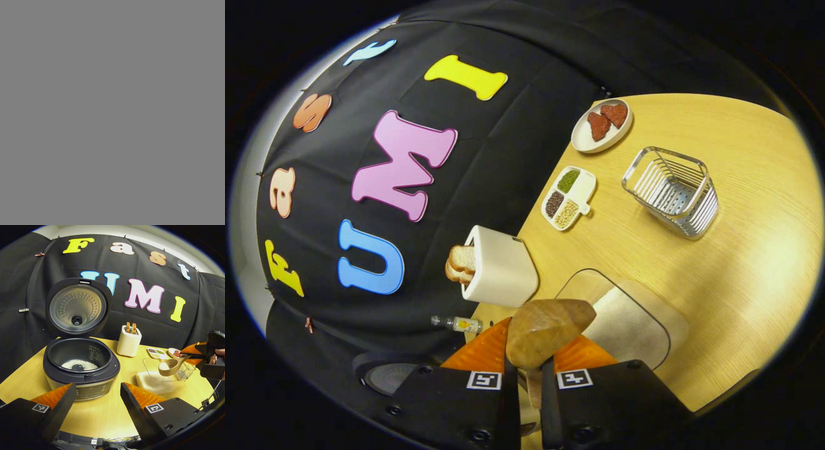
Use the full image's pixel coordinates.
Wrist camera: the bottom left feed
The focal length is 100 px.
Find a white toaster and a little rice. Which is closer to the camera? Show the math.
White toaster: pixel (129, 341), depth ≈ 55.9 cm
Little rice: pixel (83, 363), depth ≈ 40.9 cm
Comparison: 40.9 < 55.9
Answer: little rice
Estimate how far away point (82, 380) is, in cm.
20.9
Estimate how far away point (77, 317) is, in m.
0.357
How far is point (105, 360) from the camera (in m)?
0.344
